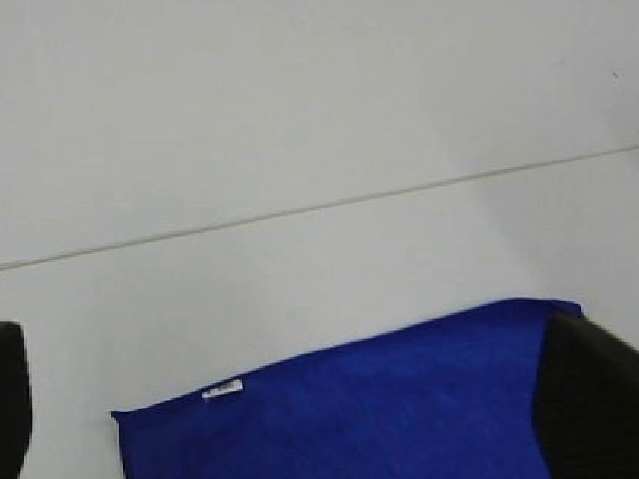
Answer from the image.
Relative to the camera, the spot at (315, 318) sits at a depth of 55.3cm.
Relative to the camera, the spot at (63, 78) sits at a depth of 67.6cm.
Relative to the camera, the spot at (70, 467) sits at a depth of 46.6cm.
Relative to the camera, the spot at (54, 459) sits at a depth of 46.8cm.
Relative to the camera, the spot at (207, 172) sits at a depth of 62.7cm.
Relative to the camera, the spot at (305, 245) sits at a depth of 59.3cm.
